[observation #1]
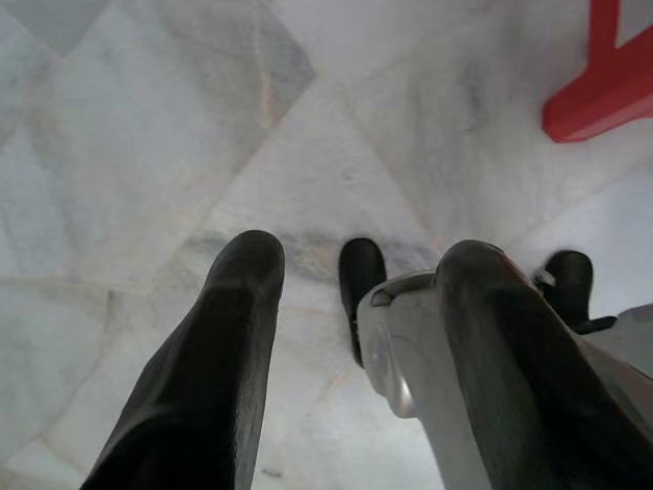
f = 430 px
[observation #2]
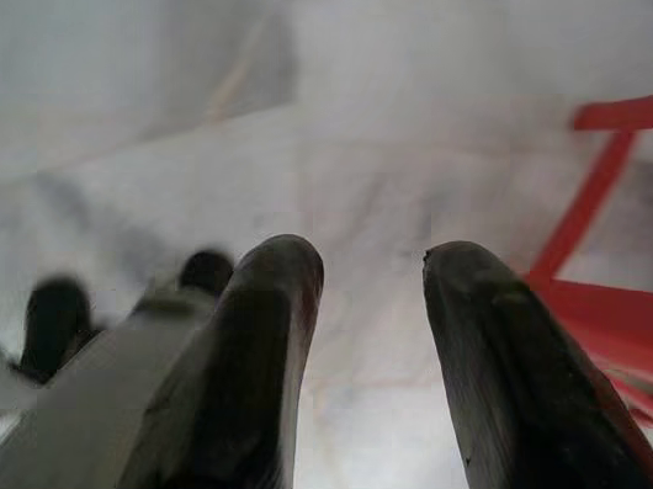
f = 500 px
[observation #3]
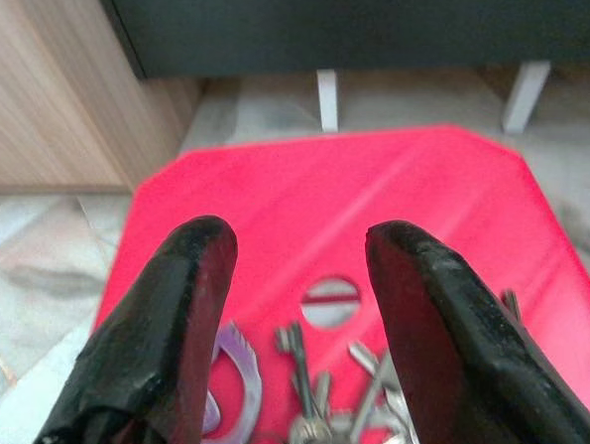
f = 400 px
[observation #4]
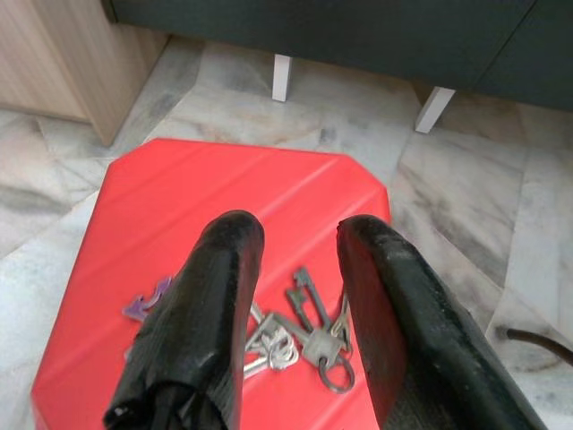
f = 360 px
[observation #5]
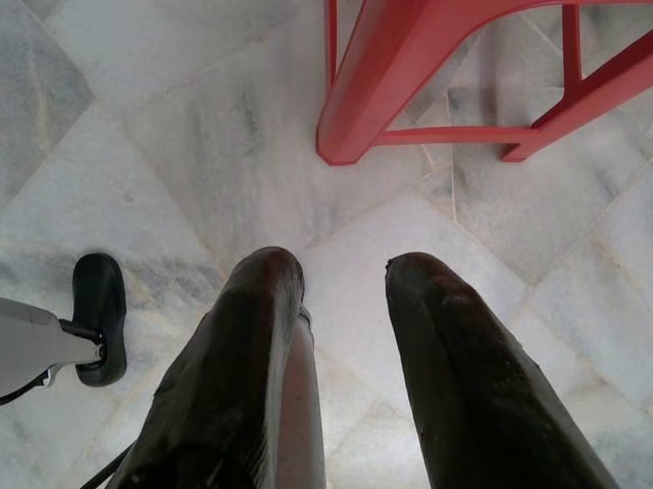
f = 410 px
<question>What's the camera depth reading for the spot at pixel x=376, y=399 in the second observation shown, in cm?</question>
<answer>Close to 66.5 cm.</answer>
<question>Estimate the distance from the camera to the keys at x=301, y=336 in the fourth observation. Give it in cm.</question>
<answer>I'd say 25.6 cm.</answer>
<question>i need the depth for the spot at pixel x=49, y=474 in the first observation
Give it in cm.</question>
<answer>The camera is 71.9 cm from the spot at pixel x=49, y=474 in the first observation.</answer>
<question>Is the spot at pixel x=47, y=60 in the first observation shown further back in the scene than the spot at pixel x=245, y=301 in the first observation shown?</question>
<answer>yes</answer>
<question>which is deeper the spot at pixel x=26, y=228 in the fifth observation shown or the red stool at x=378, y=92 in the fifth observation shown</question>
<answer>It's the spot at pixel x=26, y=228 in the fifth observation shown.</answer>
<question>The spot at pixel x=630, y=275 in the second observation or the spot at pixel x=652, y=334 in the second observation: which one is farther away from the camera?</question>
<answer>The spot at pixel x=630, y=275 in the second observation lies farther out.</answer>
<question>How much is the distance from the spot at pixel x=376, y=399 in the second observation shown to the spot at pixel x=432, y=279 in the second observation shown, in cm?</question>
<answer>Close to 60.8 cm.</answer>
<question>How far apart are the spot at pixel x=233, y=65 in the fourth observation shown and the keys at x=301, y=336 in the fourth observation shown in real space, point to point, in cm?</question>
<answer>Looks like 97.3 cm.</answer>
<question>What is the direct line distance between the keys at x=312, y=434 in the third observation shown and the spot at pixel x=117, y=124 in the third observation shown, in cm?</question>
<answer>It comes to 71.3 cm.</answer>
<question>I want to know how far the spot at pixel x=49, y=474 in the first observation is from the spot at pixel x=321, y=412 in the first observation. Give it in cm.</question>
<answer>roughly 47.9 cm</answer>
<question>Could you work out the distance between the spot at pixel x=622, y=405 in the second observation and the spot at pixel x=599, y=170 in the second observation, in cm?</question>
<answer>Just about 63.4 cm.</answer>
